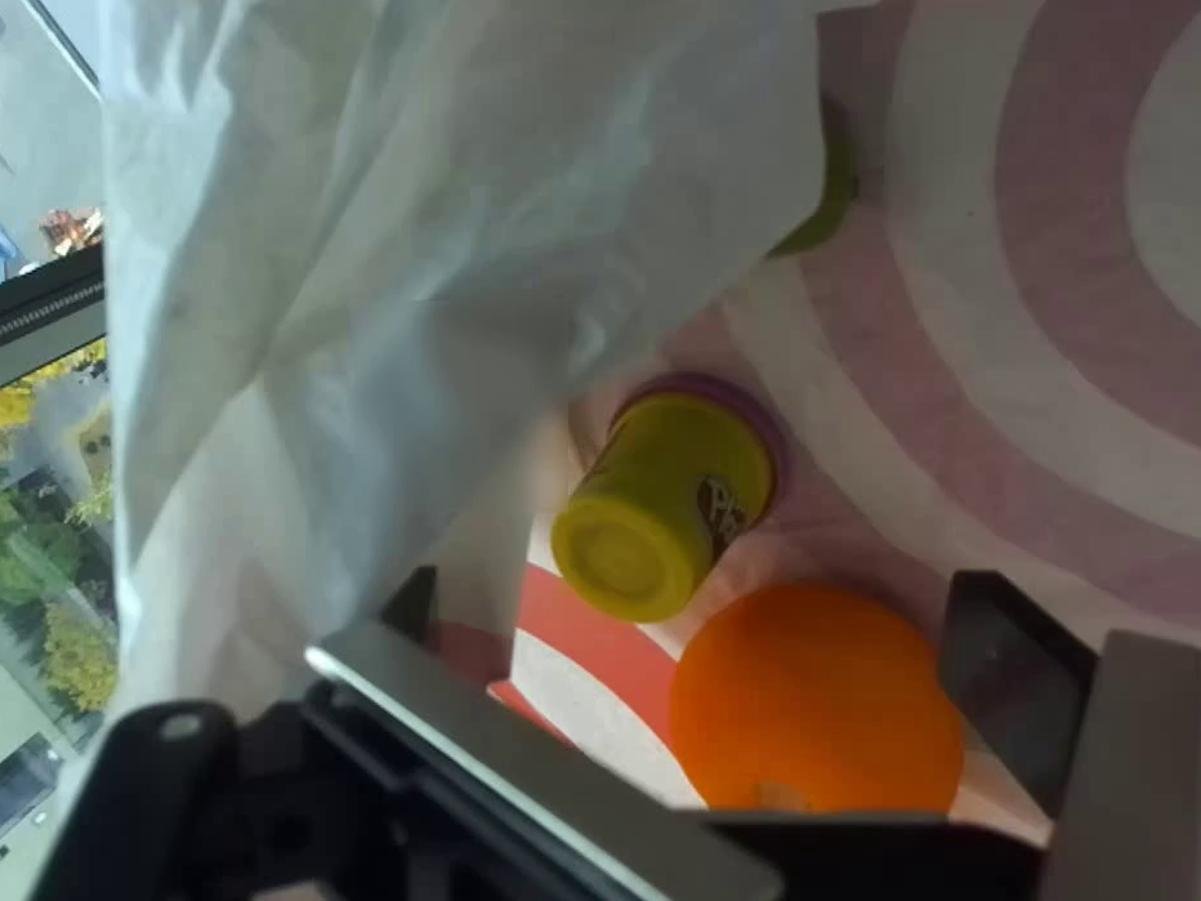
the yellow container at 674,491 longest dimension (centimetres) ... 7
width of the yellow container at 674,491 (centimetres) ... 4
